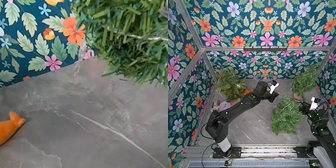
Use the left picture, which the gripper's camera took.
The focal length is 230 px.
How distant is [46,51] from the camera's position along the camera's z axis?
699mm

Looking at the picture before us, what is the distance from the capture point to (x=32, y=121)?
577 millimetres

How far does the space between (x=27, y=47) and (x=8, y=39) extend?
63mm

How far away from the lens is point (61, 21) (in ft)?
2.029

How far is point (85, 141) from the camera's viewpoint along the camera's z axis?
1.418 ft

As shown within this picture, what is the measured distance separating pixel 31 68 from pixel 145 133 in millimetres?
490

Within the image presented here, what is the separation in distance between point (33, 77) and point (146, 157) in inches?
21.01

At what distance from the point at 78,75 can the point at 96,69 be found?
0.189ft

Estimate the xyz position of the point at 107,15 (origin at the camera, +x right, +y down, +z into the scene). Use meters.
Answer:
(0.017, -0.045, 0.160)

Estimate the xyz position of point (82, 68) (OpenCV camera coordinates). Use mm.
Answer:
(-2, -40, 610)

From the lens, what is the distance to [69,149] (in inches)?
17.32

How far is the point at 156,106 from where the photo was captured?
15.78 inches

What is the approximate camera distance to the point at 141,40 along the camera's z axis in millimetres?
163

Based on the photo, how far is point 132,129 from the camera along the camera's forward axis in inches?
15.53

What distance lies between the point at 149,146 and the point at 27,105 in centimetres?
38.8

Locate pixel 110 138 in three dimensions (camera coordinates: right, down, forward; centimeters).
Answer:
(4.8, 8.8, 40.5)

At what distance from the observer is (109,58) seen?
0.194 m
